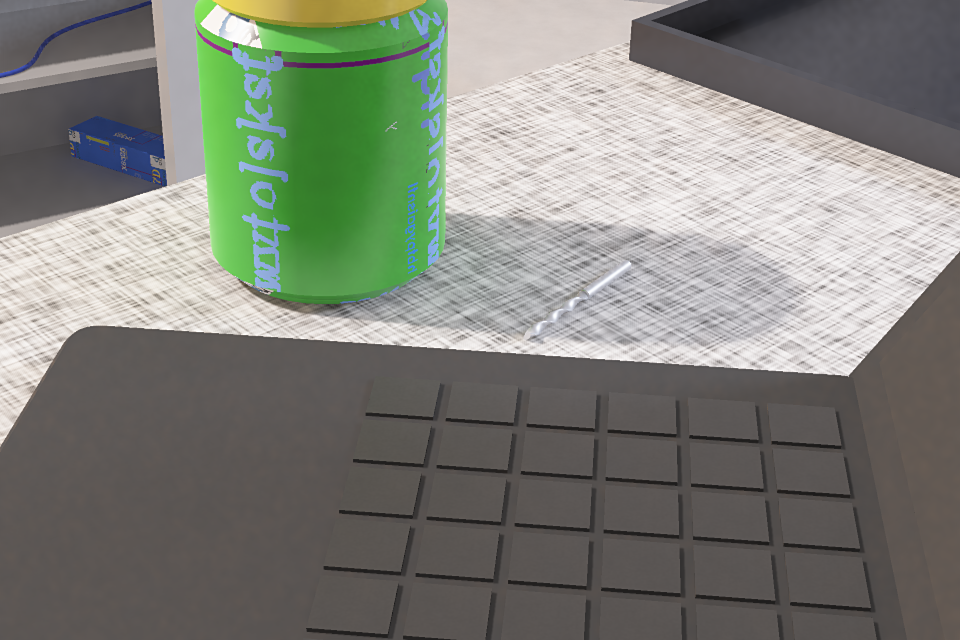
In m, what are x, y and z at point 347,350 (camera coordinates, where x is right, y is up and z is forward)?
(-0.033, -0.008, 0.402)

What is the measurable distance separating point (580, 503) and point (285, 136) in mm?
132

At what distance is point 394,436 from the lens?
0.368 m

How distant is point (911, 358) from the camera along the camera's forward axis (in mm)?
372

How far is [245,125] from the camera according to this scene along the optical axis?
418mm

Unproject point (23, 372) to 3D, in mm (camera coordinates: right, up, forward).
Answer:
(-118, -14, 412)

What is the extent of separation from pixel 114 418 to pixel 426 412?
73mm

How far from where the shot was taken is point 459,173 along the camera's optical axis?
0.521m

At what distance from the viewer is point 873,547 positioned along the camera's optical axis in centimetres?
33.8

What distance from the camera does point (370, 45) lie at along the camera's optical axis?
1.329 feet

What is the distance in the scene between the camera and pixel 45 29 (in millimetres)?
1731

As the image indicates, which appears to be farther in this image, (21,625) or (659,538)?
(659,538)

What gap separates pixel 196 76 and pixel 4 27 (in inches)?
12.74

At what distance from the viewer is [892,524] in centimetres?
34.2

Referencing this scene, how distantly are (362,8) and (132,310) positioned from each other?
10.8cm

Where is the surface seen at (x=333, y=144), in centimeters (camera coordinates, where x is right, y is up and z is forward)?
(-3.8, 4.6, 41.5)

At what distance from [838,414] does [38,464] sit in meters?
0.186

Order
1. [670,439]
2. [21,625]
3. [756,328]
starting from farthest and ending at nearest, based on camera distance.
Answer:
1. [756,328]
2. [670,439]
3. [21,625]

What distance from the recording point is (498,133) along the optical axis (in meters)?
0.550

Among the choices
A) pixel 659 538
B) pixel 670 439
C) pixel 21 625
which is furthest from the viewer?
pixel 670 439

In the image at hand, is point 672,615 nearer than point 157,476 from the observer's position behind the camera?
Yes

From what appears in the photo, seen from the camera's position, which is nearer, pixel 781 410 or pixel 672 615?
pixel 672 615

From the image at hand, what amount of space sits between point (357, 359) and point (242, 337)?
0.103ft
